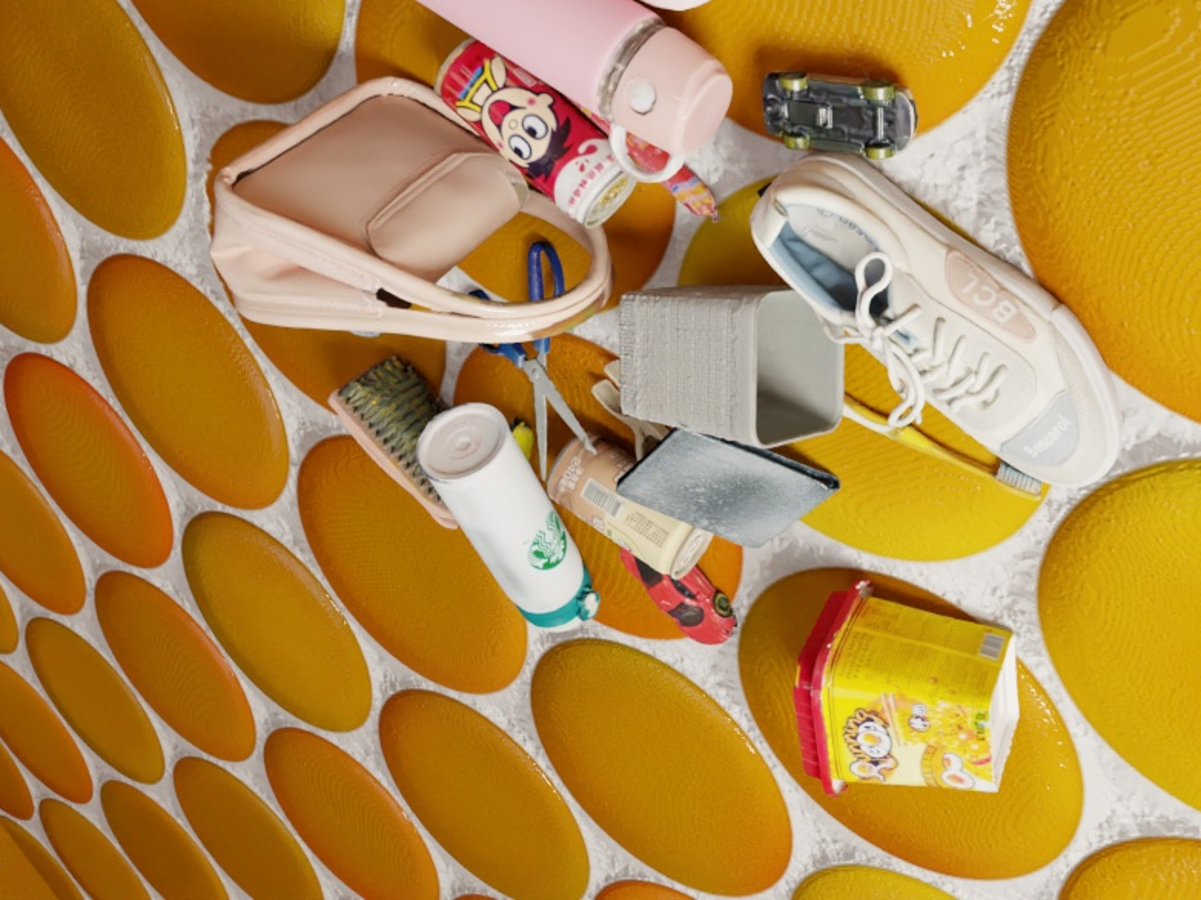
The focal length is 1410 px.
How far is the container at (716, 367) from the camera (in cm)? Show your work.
Opposite edges: (620, 367), (844, 367)
Physical span across the view ≈ 13.6 cm
Apparent span = 844 - 620 = 224 px
Distance = focal length · physical span / apparent span = 1410 · 13.6 / 224 = 85.6 cm
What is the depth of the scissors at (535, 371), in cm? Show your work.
Opposite edges: (547, 240), (584, 449)
Physical span across the view ≈ 14.9 cm
Apparent span = √((584 - 547)² + (449 - 240)²) = 212 px
Distance = focal length · physical span / apparent span = 1410 · 14.9 / 212 = 99.1 cm
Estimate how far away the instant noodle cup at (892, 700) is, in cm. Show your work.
Opposite edges: (794, 687), (1017, 687)
Physical span across the view ≈ 14.4 cm
Apparent span = 1017 - 794 = 223 px
Distance = focal length · physical span / apparent span = 1410 · 14.4 / 223 = 91.0 cm
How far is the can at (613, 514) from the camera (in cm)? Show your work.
Opposite edges: (558, 455), (702, 557)
Physical span across the view ≈ 12.6 cm
Apparent span = √((702 - 558)² + (557 - 455)²) = 176 px
Distance = focal length · physical span / apparent span = 1410 · 12.6 / 176 = 100.9 cm
